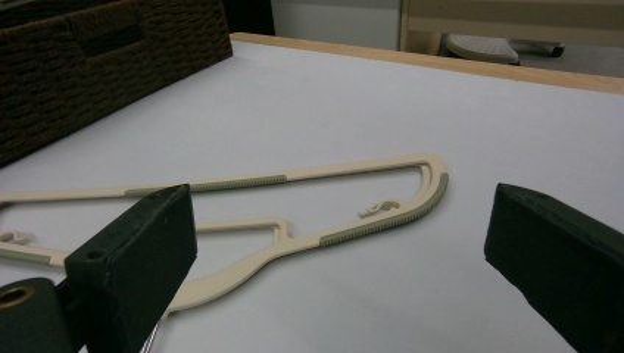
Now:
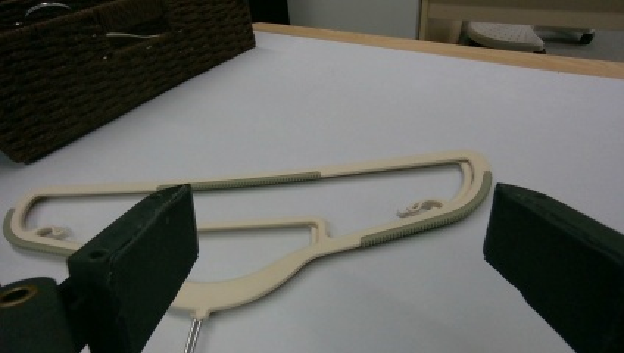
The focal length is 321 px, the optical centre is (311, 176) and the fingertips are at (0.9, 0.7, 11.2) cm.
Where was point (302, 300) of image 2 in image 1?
[260, 299]
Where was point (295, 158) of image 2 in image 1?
[263, 162]
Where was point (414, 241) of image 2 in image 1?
[372, 240]
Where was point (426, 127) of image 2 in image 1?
[390, 132]
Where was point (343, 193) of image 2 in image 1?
[307, 195]
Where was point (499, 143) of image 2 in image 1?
[458, 147]
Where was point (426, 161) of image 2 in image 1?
[388, 164]
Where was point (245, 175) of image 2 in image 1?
[212, 179]
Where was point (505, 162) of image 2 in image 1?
[462, 164]
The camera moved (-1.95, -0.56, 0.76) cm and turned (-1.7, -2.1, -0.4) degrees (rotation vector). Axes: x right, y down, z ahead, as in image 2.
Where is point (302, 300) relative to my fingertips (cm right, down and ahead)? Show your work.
Same point in image 1: (260, 299)
Lens distortion: small
Corrected for the turn = (260, 299) rotated by (1.7, 2.1, 0.4) degrees = (272, 287)
Shift in x = 272 - 302 = -30 px
Pixels from centre = 272 - 311 = -39 px
Depth = (focal length * move right - pixels from centre * move ahead) / shift = (321 * (-1.95) - (-39) * 0.76) / (-30) = (-625.95 - (-29.64)) / (-30) = -596.31 / (-30) = 19.9 cm
Right of the camera = (x - centre x) * depth / focal length = (302 - 311) * 19.9 / 321 = -0.6 cm
Down from the camera = (y - centre y) * depth / focal length = (300 - 176) * 19.9 / 321 = 7.7 cm
From the fingertips = (right, down, depth) - fingertips = (-0.6, 7.7, 19.9) - (0.9, 0.7, 11.2) = (-1.5, 7.0, 8.7) cm
Between the fingers? no
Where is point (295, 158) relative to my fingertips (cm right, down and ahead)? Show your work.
Same point in image 1: (263, 162)
Lens distortion: small
Corrected for the turn = (263, 162) rotated by (1.7, 2.1, 0.4) degrees = (275, 152)
Shift in x = 275 - 295 = -20 px
Pixels from centre = 275 - 311 = -36 px
Depth = (focal length * move right - pixels from centre * move ahead) / shift = (321 * (-1.95) - (-36) * 0.76) / (-20) = (-625.95 - (-27.36)) / (-20) = -598.59 / (-20) = 29.9 cm
Right of the camera = (x - centre x) * depth / focal length = (295 - 311) * 29.9 / 321 = -1.5 cm
Down from the camera = (y - centre y) * depth / focal length = (158 - 176) * 29.9 / 321 = -1.7 cm
From the fingertips = (right, down, depth) - fingertips = (-1.5, -1.7, 29.9) - (0.9, 0.7, 11.2) = (-2.4, -2.4, 18.7) cm
Between the fingers? no
